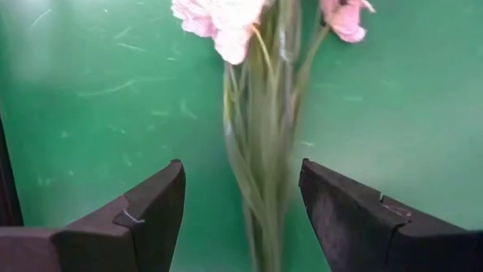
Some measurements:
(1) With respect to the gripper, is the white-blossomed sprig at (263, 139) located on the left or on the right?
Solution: Right
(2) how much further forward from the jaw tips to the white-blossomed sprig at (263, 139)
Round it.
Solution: 3 centimetres
